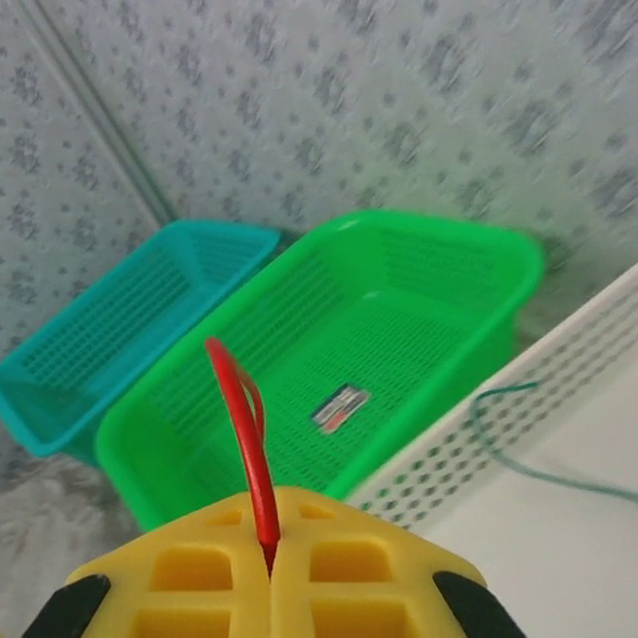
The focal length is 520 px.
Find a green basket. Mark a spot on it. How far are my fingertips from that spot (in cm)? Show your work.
Where the fingertips would meet: at (269, 516), depth: about 9.3 cm
Green basket: at (390, 306), depth: about 57.3 cm
Forward = object depth - fingertip depth = 57.3 - 9.3 = 48.0 cm
Right of the fingertips: about 13.8 cm
Down from the fingertips: about -5.0 cm
Straight-line distance = sqrt(forward^2 + right^2 + down^2) = sqrt(48.0^2 + 13.8^2 + (-5.0)^2) = 50.2 cm
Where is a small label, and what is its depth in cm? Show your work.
Location: (348, 398)
Edges: (321, 426), (358, 388)
Span in pixels = sqrt((358 - 321)^2 + (426 - 388)^2) = 53 px
Physical span: about 5.2 cm
Depth = focal length * physical span / span in pixels = 520 * 5.2 / 53 = 51.0 cm
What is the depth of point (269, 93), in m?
0.547
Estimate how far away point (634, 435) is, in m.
0.360
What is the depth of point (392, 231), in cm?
53.8
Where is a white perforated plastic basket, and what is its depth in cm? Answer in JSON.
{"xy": [585, 565], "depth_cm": 31.6}
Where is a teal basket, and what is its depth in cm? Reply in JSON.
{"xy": [51, 391], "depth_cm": 69.4}
